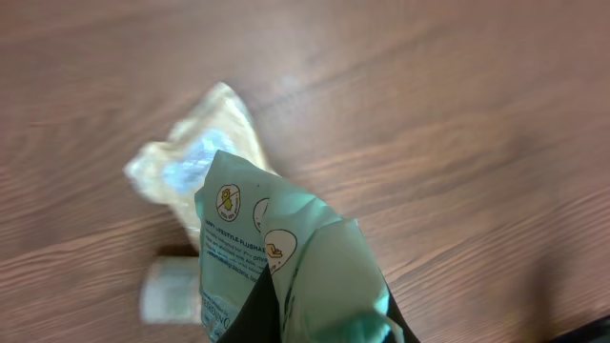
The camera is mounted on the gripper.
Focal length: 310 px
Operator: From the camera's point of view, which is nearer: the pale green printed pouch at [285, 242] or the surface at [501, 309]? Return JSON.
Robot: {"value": "pale green printed pouch at [285, 242]"}
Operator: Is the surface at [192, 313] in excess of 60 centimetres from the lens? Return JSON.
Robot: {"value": false}
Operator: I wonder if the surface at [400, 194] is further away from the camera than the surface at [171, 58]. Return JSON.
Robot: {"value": true}
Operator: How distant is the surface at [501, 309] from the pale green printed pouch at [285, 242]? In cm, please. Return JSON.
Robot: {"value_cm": 51.0}
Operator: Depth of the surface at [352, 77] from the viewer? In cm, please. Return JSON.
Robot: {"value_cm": 37.8}
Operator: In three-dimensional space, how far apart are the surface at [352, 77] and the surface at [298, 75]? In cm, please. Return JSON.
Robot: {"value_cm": 6.6}
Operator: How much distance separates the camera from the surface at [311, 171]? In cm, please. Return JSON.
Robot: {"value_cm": 38.1}
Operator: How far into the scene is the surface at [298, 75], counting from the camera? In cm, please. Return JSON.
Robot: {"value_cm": 36.6}
